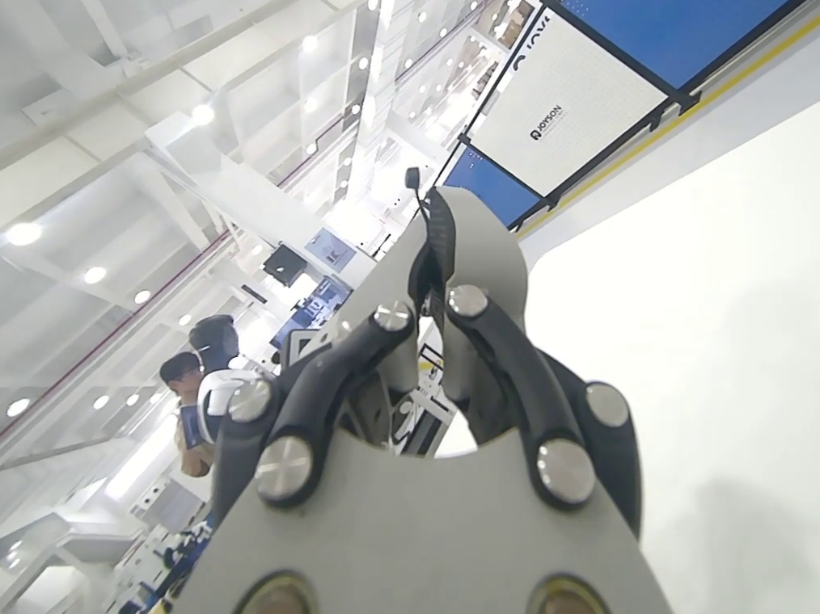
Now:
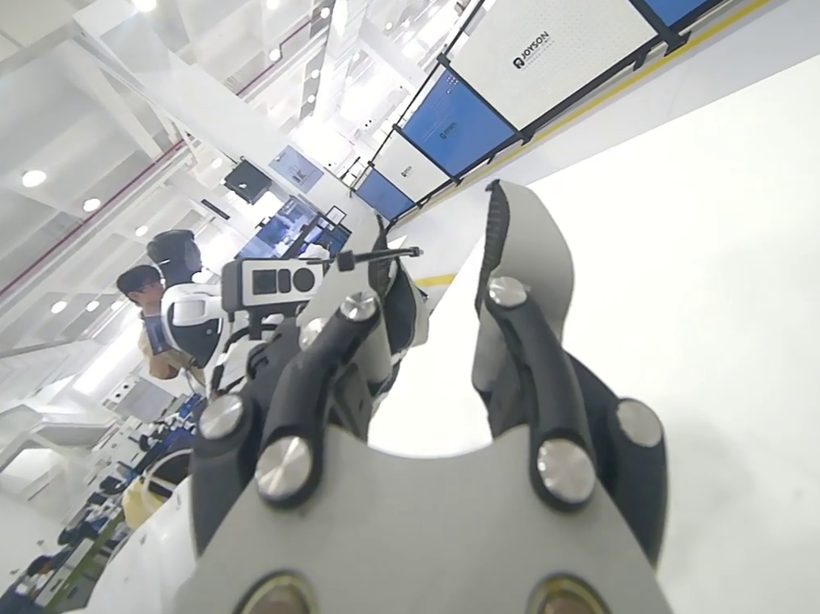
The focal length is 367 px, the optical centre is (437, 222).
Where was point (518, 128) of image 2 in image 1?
[543, 194]
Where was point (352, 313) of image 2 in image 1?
moved
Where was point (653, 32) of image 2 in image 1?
[663, 96]
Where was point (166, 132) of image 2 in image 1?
[214, 224]
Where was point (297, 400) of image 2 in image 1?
on the gripper
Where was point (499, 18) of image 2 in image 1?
[512, 98]
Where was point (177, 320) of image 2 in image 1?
[212, 409]
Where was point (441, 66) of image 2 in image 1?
[462, 144]
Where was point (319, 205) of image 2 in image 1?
[351, 283]
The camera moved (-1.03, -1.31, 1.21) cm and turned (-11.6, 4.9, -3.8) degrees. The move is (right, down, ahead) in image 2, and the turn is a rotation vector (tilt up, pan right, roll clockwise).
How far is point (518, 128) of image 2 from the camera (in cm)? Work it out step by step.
Same point in image 1: (543, 194)
Lens distortion: small
Corrected for the turn = (543, 194) rotated by (11.6, -4.9, 3.8) degrees = (517, 125)
Disparity in y = 125 - 128 = -3 px, too small to triangulate
Depth by eye: about 334.6 cm
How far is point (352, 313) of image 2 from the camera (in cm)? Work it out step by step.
Same point in image 1: it moved, so can't triangulate
Depth by eye: about 10.1 cm
